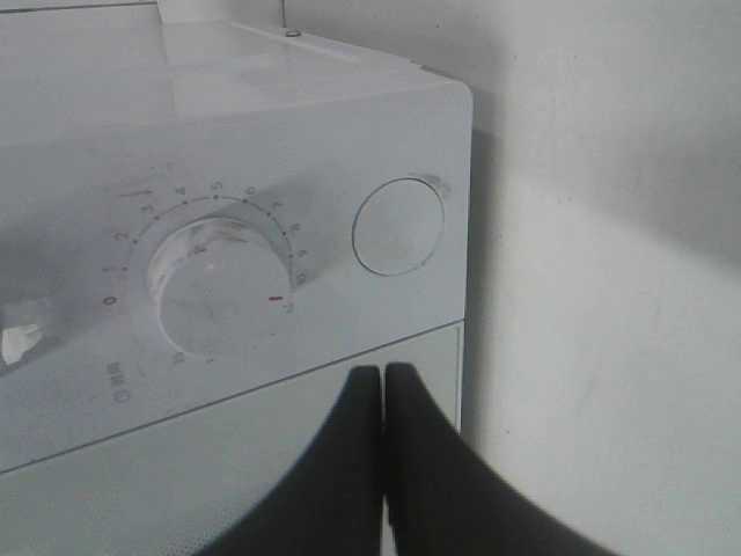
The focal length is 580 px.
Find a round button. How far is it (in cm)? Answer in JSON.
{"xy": [400, 226], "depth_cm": 19.3}
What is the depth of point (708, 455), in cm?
15.5
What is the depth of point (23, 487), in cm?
17.1
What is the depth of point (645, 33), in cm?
14.4
